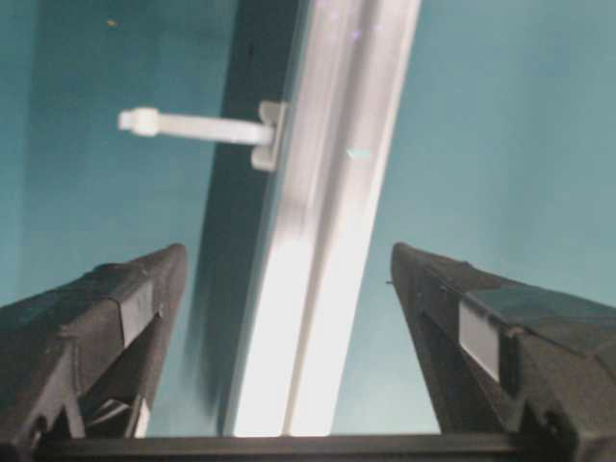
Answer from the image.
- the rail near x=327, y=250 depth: 171 mm.
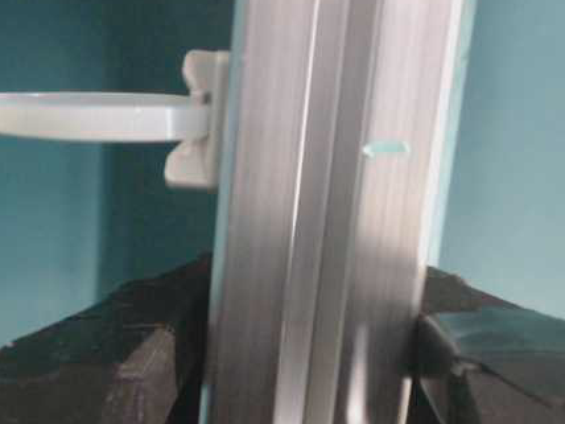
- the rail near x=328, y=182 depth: 112 mm.
